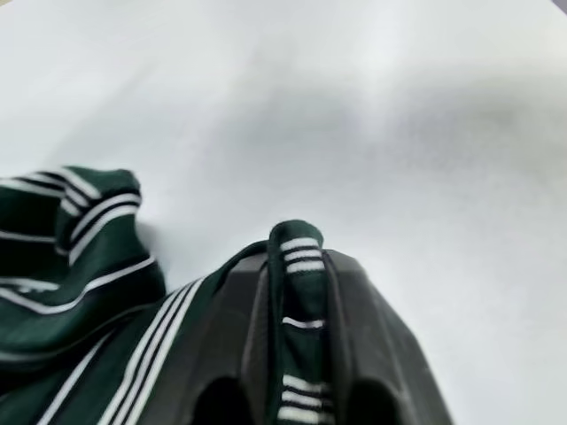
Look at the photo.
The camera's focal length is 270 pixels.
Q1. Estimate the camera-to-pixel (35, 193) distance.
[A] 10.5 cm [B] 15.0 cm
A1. [A]

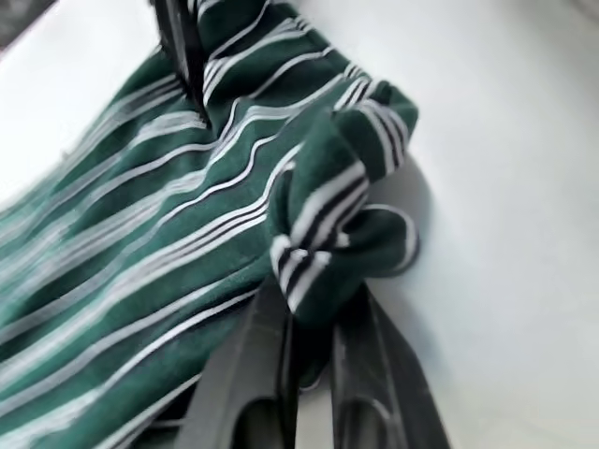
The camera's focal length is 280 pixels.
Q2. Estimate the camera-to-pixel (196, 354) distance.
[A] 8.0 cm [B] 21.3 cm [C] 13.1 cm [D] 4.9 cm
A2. [A]

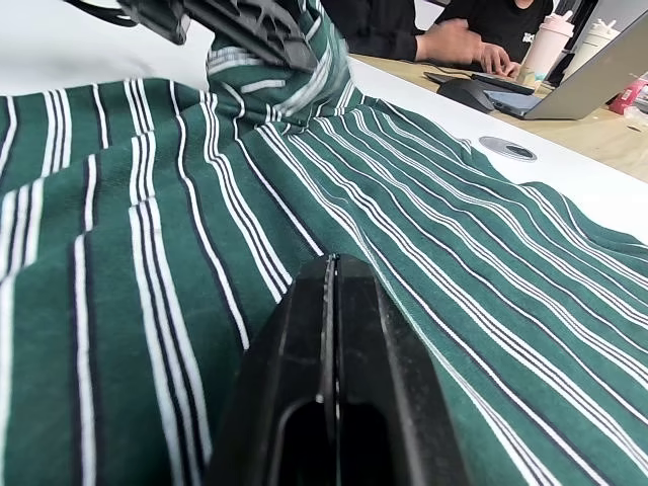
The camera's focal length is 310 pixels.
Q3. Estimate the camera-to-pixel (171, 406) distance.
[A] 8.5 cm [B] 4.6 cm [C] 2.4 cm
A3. [A]

